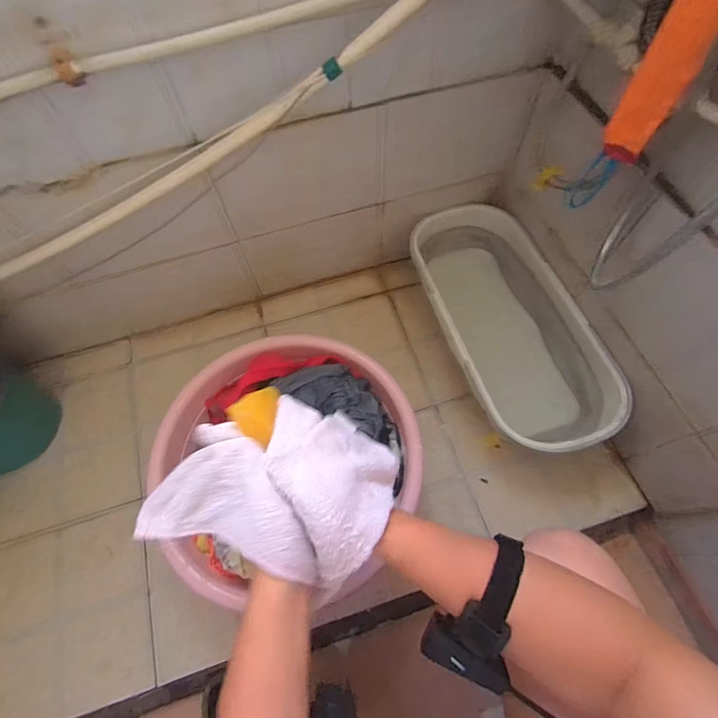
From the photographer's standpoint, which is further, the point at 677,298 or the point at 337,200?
the point at 337,200

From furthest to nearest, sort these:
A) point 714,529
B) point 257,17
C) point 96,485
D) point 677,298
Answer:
point 96,485, point 714,529, point 677,298, point 257,17

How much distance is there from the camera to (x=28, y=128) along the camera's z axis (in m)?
0.521

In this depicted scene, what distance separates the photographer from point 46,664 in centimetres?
64.2

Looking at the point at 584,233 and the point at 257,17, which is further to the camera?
the point at 584,233

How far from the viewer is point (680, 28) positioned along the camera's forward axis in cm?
40.9

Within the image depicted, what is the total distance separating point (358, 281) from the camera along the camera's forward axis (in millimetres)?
947

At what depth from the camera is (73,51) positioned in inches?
18.29

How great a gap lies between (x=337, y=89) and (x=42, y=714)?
41.60 inches

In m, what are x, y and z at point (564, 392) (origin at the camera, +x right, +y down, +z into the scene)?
(0.392, 0.064, 0.759)

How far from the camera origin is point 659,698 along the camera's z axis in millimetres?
252

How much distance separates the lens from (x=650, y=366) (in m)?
0.634

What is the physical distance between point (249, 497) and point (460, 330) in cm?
64.7

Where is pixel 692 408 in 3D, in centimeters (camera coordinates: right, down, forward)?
(49.2, 7.3, 58.7)

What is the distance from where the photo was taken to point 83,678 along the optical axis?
63.5cm

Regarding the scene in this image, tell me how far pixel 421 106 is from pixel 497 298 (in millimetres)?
395

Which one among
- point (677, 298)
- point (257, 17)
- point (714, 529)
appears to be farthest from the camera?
point (714, 529)

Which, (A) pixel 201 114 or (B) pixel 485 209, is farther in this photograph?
(B) pixel 485 209

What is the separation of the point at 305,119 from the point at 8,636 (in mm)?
969

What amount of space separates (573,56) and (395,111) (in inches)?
10.42

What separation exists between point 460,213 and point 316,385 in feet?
1.631

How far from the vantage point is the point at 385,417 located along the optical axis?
0.668 meters

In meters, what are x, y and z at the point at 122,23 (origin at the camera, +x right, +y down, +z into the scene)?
(-0.273, -0.387, 0.459)
